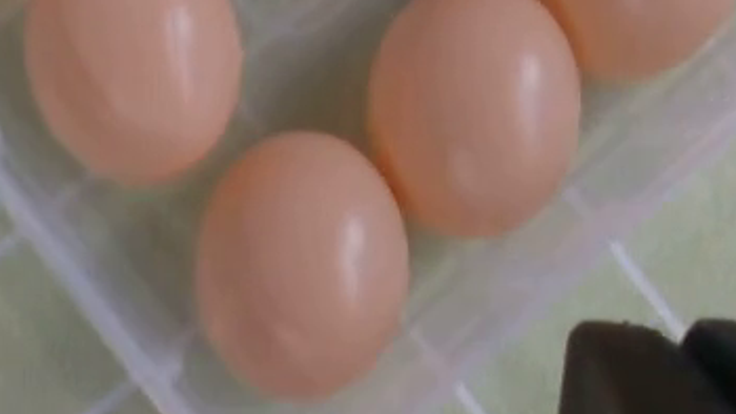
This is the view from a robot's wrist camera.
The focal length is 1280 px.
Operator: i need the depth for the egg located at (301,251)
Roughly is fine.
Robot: ~244 mm.
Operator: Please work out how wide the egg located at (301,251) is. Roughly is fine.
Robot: ~42 mm.
